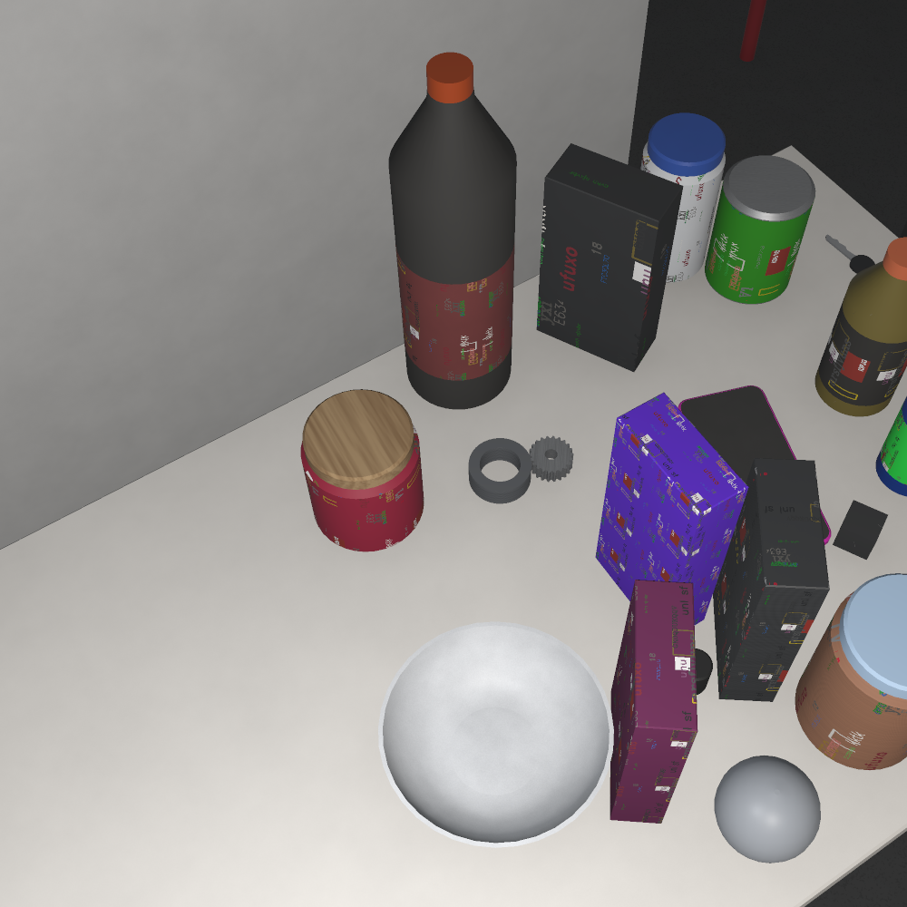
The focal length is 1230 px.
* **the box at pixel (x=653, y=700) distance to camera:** 69.1 cm
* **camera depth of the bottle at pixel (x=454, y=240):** 84.8 cm
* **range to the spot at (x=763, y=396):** 100.5 cm
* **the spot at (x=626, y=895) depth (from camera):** 79.9 cm
